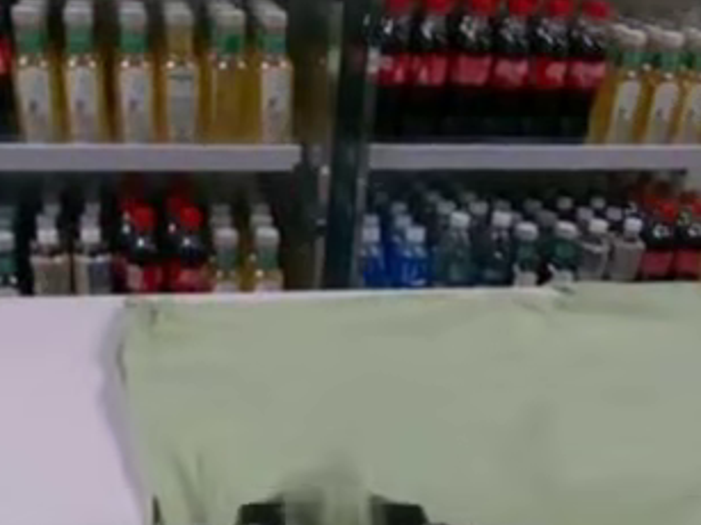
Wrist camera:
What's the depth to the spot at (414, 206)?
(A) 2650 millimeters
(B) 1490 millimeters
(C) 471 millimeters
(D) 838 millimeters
(B)
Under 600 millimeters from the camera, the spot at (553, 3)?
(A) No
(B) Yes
(A)
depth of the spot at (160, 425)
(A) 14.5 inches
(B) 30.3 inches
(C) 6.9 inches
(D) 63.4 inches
(A)
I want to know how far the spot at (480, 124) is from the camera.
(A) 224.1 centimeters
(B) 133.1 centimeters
(B)
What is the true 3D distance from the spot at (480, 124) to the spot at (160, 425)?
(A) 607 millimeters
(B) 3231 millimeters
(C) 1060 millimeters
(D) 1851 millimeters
(C)
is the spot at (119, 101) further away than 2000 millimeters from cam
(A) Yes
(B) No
(B)
